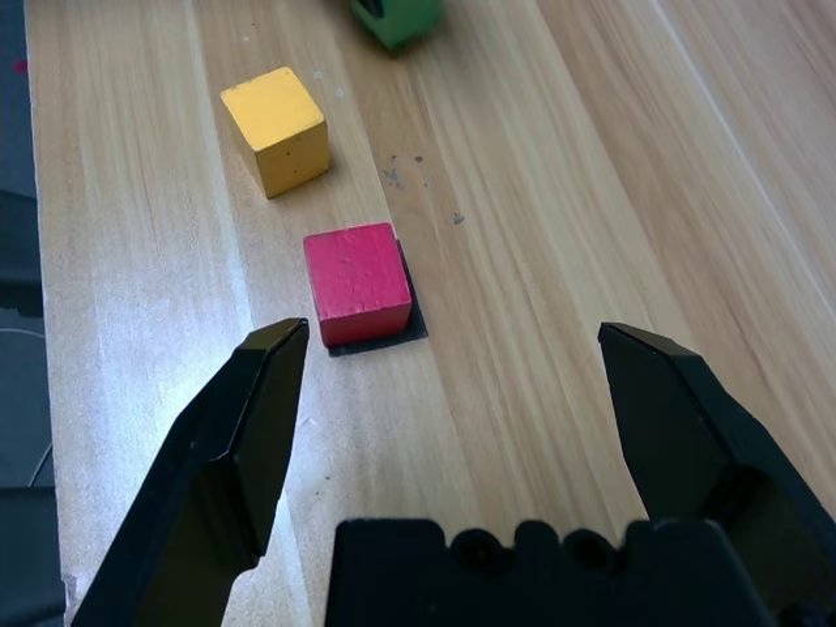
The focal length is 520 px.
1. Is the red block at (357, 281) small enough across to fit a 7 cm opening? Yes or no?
Yes
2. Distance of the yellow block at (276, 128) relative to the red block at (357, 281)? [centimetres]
Estimated: 9 cm.
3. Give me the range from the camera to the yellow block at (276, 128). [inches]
It's 9 in away.
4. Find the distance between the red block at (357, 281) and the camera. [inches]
About 9 in from the camera.
